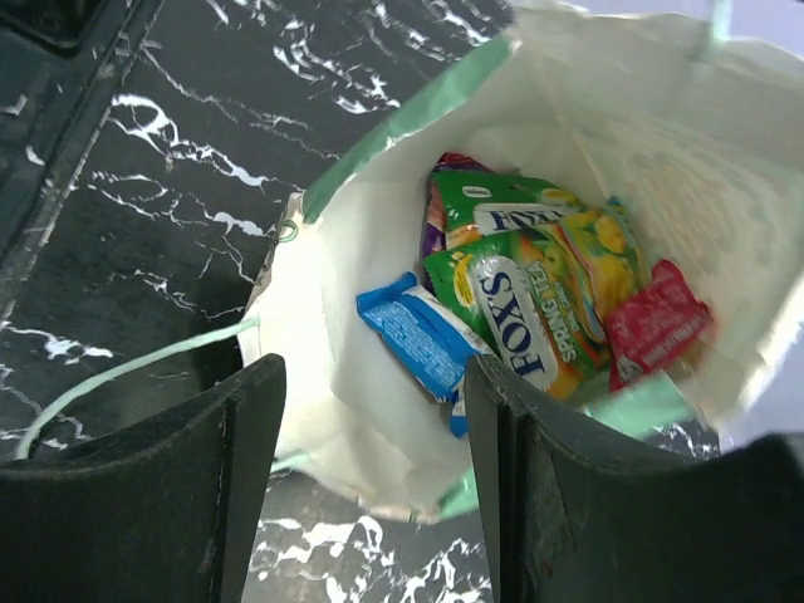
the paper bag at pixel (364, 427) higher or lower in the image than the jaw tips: Lower.
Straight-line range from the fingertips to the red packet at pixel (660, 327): 0.235 m.
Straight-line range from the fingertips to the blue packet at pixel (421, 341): 0.153 m.
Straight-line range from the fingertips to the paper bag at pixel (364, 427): 0.129 m.
